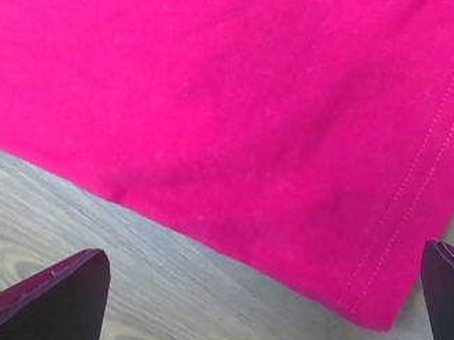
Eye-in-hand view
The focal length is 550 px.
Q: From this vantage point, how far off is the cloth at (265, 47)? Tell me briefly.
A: 0.220 metres, roughly.
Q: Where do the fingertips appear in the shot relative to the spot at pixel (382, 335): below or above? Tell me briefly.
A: In the shot, the fingertips are above the spot at pixel (382, 335).
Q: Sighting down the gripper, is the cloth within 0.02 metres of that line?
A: yes
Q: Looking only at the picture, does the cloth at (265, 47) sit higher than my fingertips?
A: Yes.
